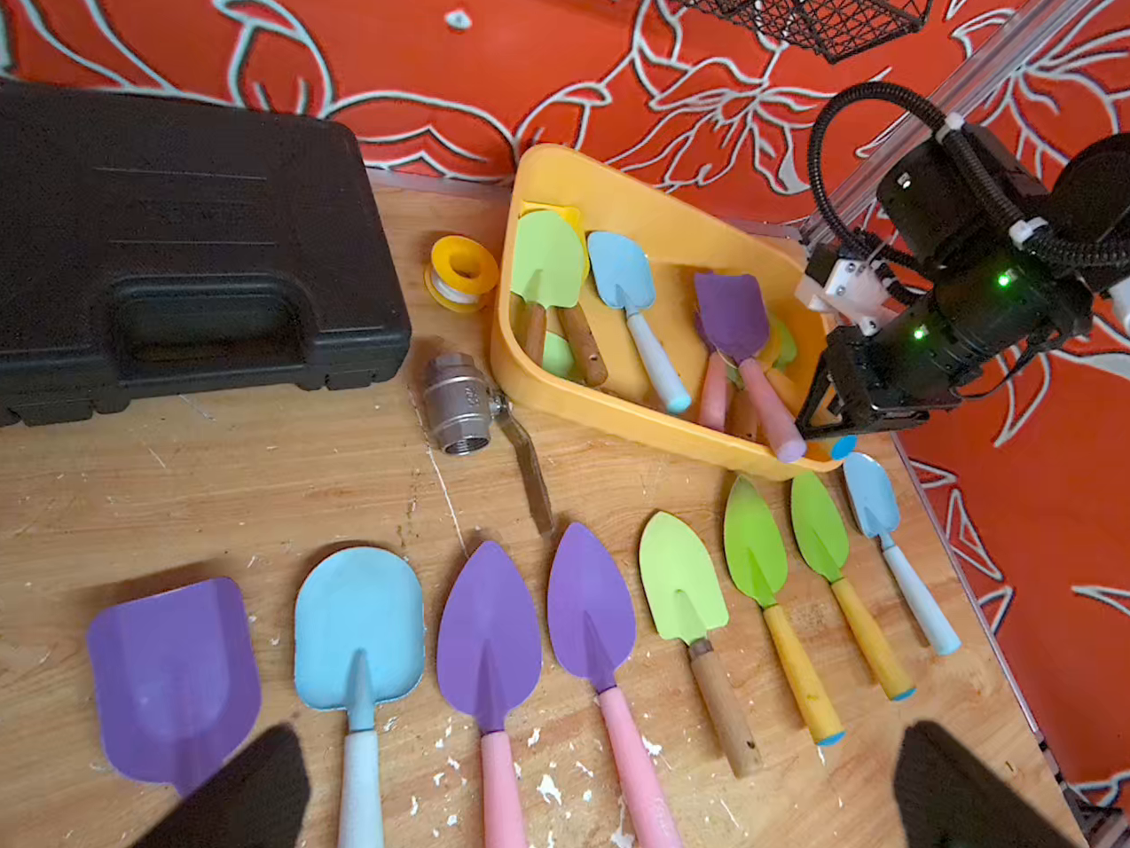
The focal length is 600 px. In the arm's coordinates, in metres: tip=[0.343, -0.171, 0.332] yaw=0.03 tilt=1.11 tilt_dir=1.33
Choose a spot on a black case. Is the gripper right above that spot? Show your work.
Black case: at (156, 249)
Where the gripper would land: (335, 803)
Error right in the image: about -0.163 m
Error up in the image: about 0.256 m
Image right, in the arm's axes = (cos(yaw), sin(yaw)) = (cos(0.03), sin(0.03)) = (1.000, 0.030)
Image up, in the arm's axes = (-sin(yaw), cos(yaw)) = (-0.030, 1.000)
Move = error right * image right + error up * image up = -0.163 * (1.000, 0.030) + 0.256 * (-0.030, 1.000) = (-0.171, 0.251) m
Target = tip + move = (0.343, -0.171) + (-0.171, 0.251) = (0.172, 0.080) m
Distance to move = sqrt((-0.171)^2 + 0.251^2) = 0.304 m
Lined up (within 0.02 m)? 0.304 >= 0.02, so no
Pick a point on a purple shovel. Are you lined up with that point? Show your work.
Purple shovel: at (488, 634)
Where the gripper would land: (335, 803)
Error right in the image: about 0.077 m
Error up in the image: about 0.092 m
Image right, in the arm's axes = (cos(yaw), sin(yaw)) = (cos(0.03), sin(0.03)) = (1.000, 0.030)
Image up, in the arm's axes = (-sin(yaw), cos(yaw)) = (-0.030, 1.000)
Move = error right * image right + error up * image up = 0.077 * (1.000, 0.030) + 0.092 * (-0.030, 1.000) = (0.074, 0.094) m
Target = tip + move = (0.343, -0.171) + (0.074, 0.094) = (0.417, -0.077) m
Distance to move = sqrt(0.074^2 + 0.094^2) = 0.120 m
Lined up (within 0.02 m)? 0.120 >= 0.02, so no
